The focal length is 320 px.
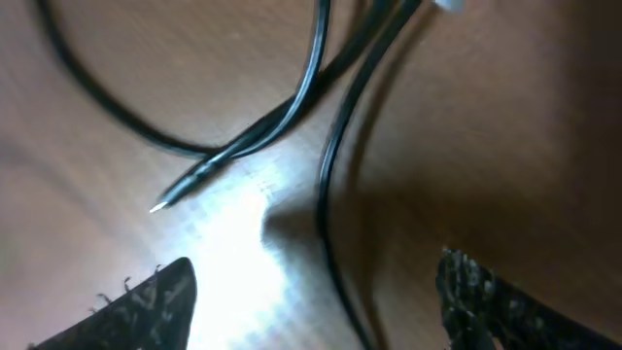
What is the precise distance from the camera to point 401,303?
0.110 meters

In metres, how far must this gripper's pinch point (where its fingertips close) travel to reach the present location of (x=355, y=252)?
0.026

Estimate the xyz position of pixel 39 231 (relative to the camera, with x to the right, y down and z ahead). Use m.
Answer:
(-0.134, 0.029, 0.156)

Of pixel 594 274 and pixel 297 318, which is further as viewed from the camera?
pixel 297 318

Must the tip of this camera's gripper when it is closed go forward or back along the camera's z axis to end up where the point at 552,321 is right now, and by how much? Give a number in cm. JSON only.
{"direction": "back", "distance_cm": 3.8}

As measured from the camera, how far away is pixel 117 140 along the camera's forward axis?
5.39 inches

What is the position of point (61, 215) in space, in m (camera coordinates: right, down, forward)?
(-0.119, 0.020, 0.151)

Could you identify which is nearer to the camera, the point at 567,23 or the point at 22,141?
the point at 567,23

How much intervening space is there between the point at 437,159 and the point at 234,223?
7.9cm

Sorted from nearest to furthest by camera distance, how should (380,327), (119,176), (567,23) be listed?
(567,23) → (380,327) → (119,176)

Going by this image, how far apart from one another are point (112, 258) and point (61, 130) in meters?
0.064

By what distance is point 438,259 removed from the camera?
0.105 meters

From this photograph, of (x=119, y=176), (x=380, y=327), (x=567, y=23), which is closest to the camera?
(x=567, y=23)

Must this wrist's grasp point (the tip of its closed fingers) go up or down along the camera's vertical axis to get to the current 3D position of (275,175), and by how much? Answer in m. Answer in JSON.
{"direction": "up", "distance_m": 0.034}

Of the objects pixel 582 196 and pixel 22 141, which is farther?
pixel 22 141

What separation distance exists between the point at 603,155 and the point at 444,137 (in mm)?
43

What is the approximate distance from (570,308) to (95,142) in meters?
0.190

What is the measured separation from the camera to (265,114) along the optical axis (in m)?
0.117

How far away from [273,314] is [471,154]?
94mm

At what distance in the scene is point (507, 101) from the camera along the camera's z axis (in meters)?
0.095

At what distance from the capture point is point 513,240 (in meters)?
0.099

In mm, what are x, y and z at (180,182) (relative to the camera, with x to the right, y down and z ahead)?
(-52, 3, 128)

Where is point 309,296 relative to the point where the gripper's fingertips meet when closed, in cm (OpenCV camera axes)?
(0.1, 1.2, 2.5)

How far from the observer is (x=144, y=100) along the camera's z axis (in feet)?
0.429

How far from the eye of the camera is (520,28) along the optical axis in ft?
0.303

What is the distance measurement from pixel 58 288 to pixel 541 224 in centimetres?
21.0

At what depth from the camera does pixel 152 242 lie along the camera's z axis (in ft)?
0.451
